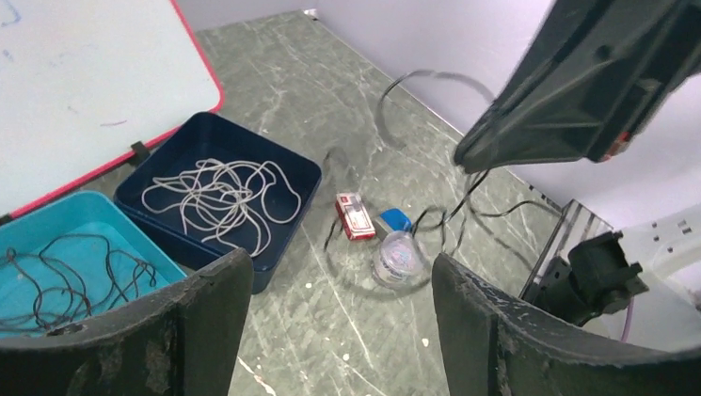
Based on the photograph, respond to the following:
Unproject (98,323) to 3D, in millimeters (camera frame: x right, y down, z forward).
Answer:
(-50, 25, 81)

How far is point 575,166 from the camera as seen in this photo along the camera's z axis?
769 millimetres

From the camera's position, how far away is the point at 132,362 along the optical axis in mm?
70

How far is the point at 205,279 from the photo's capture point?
10.9cm

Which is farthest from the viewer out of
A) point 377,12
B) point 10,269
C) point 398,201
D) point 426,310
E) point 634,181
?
point 377,12

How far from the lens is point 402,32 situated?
854 mm

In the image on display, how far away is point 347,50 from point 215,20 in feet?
0.881

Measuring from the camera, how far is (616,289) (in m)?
0.480

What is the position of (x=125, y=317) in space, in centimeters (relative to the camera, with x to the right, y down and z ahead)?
(-4.7, 2.5, 8.4)

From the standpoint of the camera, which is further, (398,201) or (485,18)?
(485,18)

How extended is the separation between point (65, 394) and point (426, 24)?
2.849ft

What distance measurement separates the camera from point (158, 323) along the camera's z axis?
8.1 centimetres

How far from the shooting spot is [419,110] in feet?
2.682

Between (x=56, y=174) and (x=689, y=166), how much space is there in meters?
0.902

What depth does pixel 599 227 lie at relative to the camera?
76.9 centimetres

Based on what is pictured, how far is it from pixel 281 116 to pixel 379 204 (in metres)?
0.219

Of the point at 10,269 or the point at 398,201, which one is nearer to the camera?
the point at 10,269

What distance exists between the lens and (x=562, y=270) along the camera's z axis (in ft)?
1.919

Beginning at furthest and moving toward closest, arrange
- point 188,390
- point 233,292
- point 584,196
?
1. point 584,196
2. point 233,292
3. point 188,390

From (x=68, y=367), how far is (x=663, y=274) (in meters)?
0.572

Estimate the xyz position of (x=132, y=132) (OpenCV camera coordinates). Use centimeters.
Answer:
(-26.1, -7.9, 49.0)

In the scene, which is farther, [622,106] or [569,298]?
[569,298]

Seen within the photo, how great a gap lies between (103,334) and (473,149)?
178mm
